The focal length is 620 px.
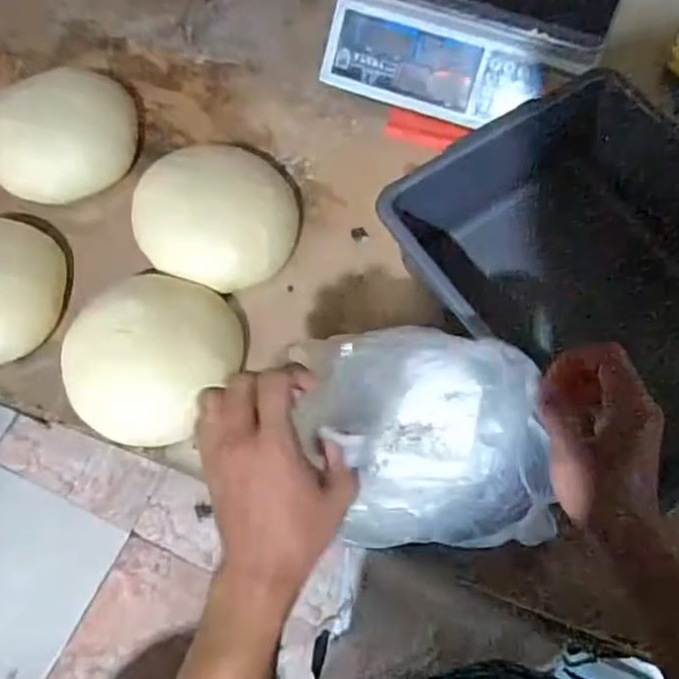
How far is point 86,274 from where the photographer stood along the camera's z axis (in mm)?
767

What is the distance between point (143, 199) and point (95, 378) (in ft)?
0.671

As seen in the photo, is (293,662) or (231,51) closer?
(231,51)

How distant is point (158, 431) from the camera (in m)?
0.631

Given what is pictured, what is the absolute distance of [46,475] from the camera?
1514 mm

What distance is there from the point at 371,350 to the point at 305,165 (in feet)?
1.234

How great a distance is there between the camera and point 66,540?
147.5 cm

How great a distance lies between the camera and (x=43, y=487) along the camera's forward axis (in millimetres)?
1505

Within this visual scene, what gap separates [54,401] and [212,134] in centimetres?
38.8

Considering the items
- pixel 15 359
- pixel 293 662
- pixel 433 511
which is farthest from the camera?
pixel 293 662

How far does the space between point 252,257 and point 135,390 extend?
0.195m

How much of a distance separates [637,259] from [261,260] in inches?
16.70

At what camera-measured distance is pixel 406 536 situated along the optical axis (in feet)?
1.540

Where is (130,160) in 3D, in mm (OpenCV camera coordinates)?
(-262, -227, 809)

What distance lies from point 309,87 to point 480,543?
63.0 cm

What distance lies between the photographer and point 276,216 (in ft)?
2.345

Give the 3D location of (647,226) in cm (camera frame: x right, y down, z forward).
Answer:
(33.7, -12.3, 65.0)

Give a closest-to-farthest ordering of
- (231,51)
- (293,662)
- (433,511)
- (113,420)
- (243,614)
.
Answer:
(243,614)
(433,511)
(113,420)
(231,51)
(293,662)

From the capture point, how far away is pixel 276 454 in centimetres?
37.7

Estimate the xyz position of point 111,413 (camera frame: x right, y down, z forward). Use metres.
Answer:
(-0.225, 0.074, 0.629)

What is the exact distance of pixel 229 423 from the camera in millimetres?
395

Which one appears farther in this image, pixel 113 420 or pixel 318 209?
pixel 318 209

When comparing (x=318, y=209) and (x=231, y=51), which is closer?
(x=318, y=209)
